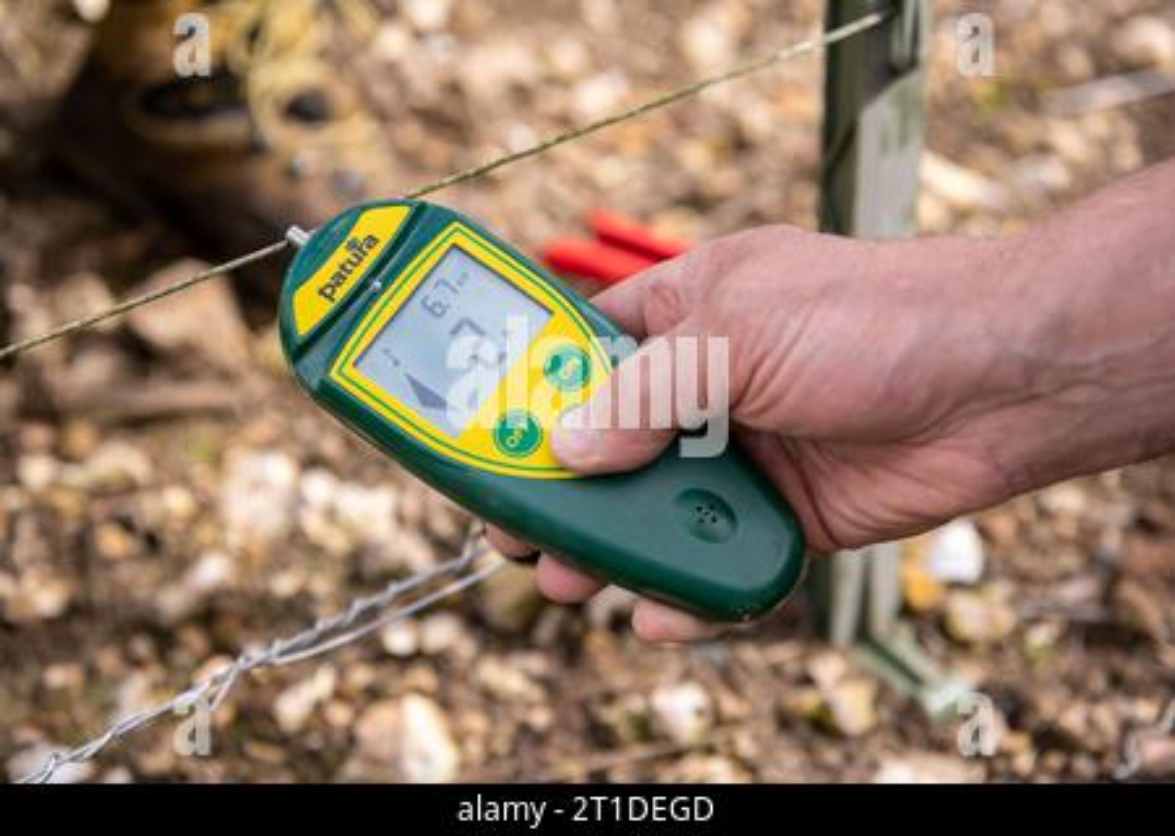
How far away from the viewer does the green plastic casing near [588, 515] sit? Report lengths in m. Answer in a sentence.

The z-distance from the camera to the green plastic casing near [588, 515] is 0.668 m.

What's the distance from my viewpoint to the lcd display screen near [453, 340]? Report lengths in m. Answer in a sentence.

The camera is separated from the lcd display screen near [453, 340] by 0.689 m.

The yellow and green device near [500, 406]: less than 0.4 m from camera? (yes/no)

no

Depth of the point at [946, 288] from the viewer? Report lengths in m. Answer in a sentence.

In this image, the depth of the point at [946, 288] is roughly 0.668 m.

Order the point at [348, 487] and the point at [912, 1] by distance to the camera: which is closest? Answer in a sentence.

Of the point at [348, 487] and the point at [912, 1], the one in front from the camera's view is the point at [912, 1].

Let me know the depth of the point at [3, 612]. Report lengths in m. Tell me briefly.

The point at [3, 612] sits 0.833 m from the camera.

